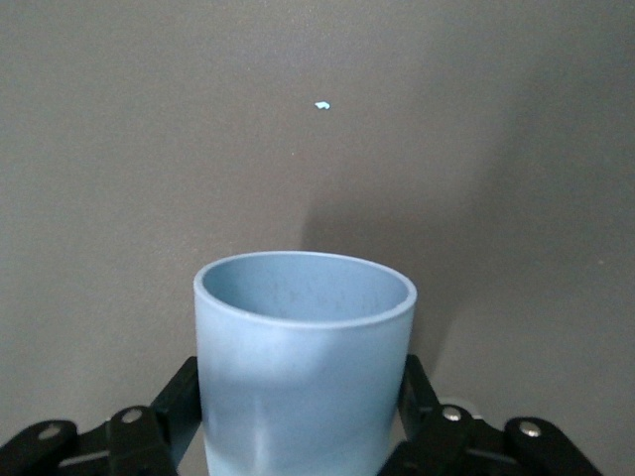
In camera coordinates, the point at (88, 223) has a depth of 215 mm.
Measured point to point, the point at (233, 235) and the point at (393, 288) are 99 mm apart.
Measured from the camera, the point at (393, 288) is 151 mm away.
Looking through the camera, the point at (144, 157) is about 209 mm away.
